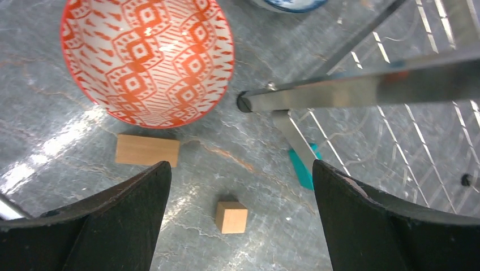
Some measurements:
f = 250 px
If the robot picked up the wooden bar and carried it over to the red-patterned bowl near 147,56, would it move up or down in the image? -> up
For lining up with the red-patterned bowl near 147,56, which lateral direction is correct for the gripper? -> left
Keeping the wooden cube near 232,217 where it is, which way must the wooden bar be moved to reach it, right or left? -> right
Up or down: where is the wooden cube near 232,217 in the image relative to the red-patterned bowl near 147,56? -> down
